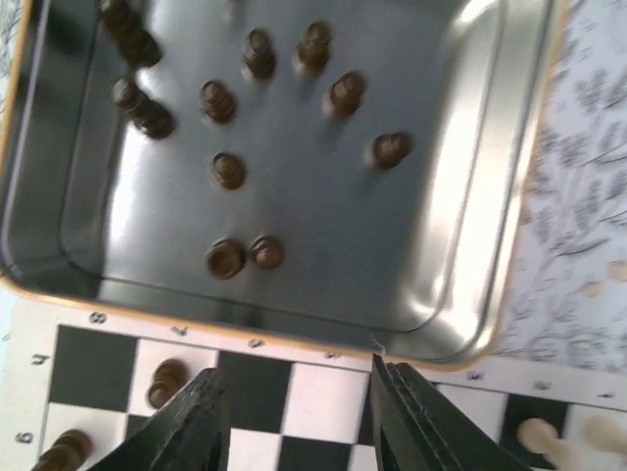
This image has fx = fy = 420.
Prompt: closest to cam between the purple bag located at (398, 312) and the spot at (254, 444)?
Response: The camera can't see the purple bag from here.

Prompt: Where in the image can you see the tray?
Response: (511, 226)

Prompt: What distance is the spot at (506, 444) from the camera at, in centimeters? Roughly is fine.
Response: 22 cm

